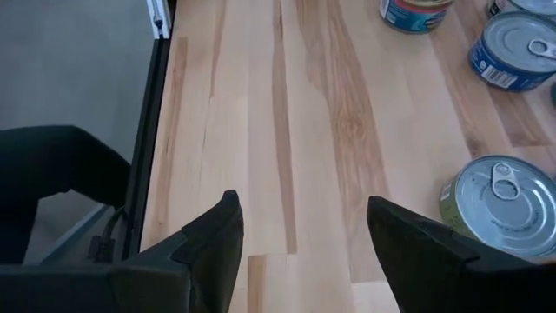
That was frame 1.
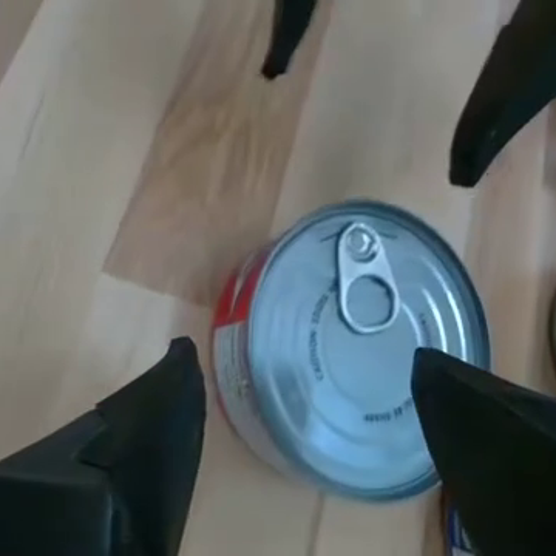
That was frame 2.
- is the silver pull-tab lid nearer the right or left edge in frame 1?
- Right.
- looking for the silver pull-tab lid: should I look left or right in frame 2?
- Right.
